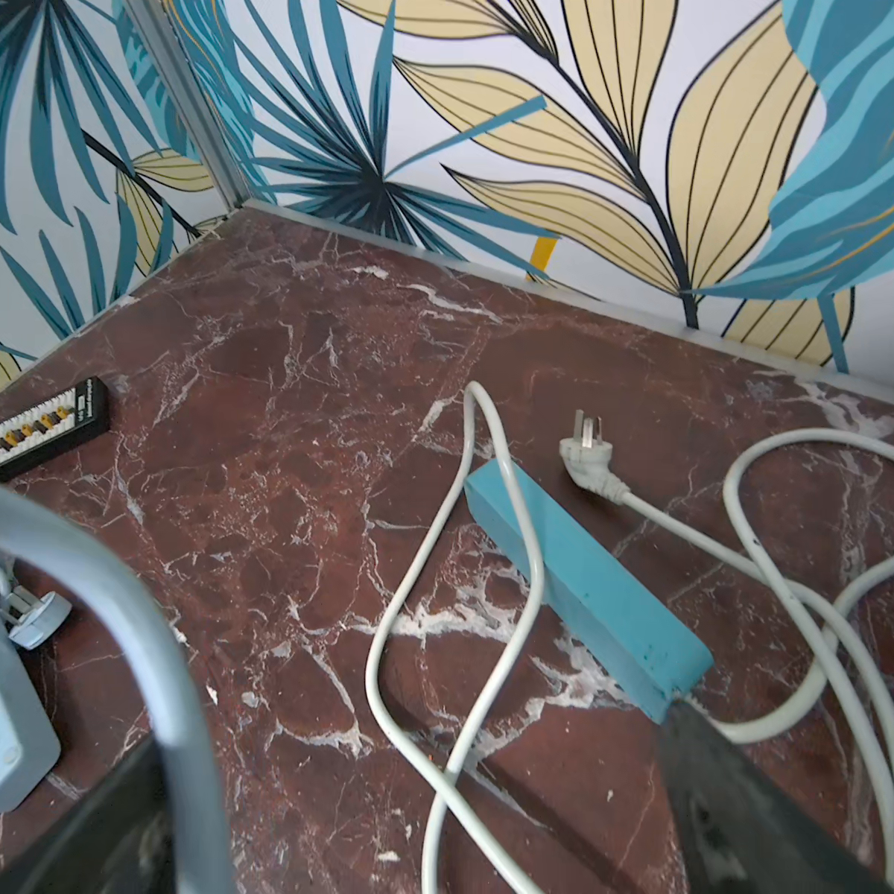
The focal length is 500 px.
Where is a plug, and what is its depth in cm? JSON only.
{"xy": [585, 451], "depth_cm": 33.9}
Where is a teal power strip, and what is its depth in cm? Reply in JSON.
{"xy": [615, 616], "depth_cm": 25.5}
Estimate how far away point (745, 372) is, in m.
0.38
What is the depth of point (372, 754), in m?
0.29
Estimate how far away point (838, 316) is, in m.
0.37
